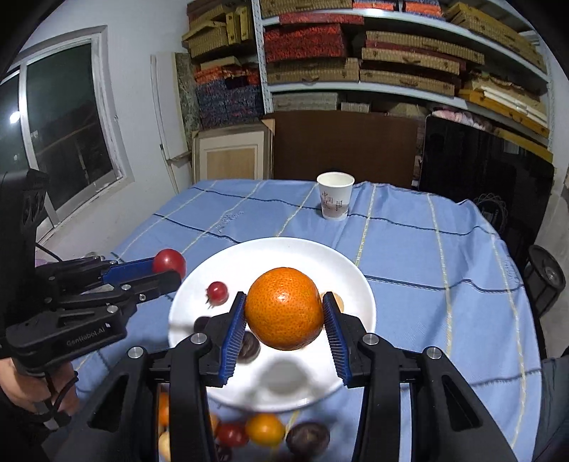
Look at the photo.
- Out of the paper cup at x=335, y=195 and the orange at x=283, y=307, which is closer in?
= orange
- Which sits closer to the camera, the red tomato at x=170, y=261 or the white plate at x=356, y=284, in this frame?
= red tomato
- Please estimate how far the paper cup at x=335, y=195 lies from the red tomato at x=170, y=261. [metres] Digits only.
= 0.319
- Between the surface at x=245, y=354 and the surface at x=159, y=228, what's closest to the camera?
= surface at x=245, y=354
- Pick the farther one: the surface at x=201, y=320 or the surface at x=153, y=303.
= surface at x=153, y=303
- For this image, determine the depth of the surface at x=213, y=202. [metres] Digits only.
= 0.558
- What is the distance between the camera and the surface at x=282, y=300? [metres] Digits only.
= 0.105
